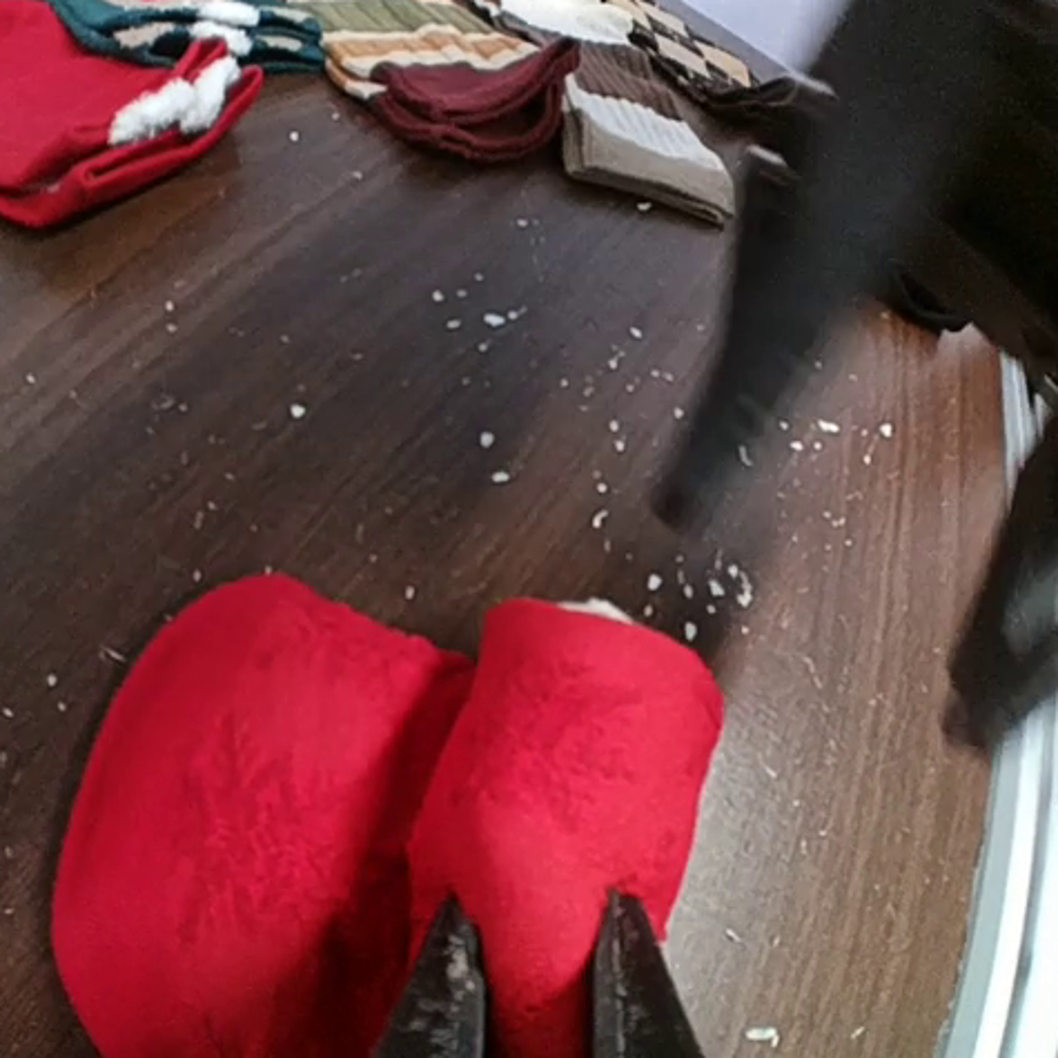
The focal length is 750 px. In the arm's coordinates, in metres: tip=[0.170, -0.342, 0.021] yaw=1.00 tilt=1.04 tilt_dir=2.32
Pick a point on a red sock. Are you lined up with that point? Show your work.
Red sock: pixel (234, 896)
Going straight down, the gripper lands at: (536, 927)
Offset right in the picture ≈ -0.040 m
Offset up in the picture ≈ 0.002 m
Picture right, in the arm's axes = (cos(yaw), sin(yaw)) = (cos(1.00), sin(1.00)) = (0.540, 0.841)
Picture up, in the arm's axes = (-sin(yaw), cos(yaw)) = (-0.841, 0.540)
Move = offset right × picture right + offset up × picture up = -0.040 × (0.540, 0.841) + 0.002 × (-0.841, 0.540) = (-0.023, -0.033) m
Goal = tip + move = (0.170, -0.342) + (-0.023, -0.033) = (0.147, -0.375) m
Distance to move = √((-0.023)² + (-0.033)²) = 0.040 m
Lined up (within 0.02 m)? 0.040 ≥ 0.02, so no
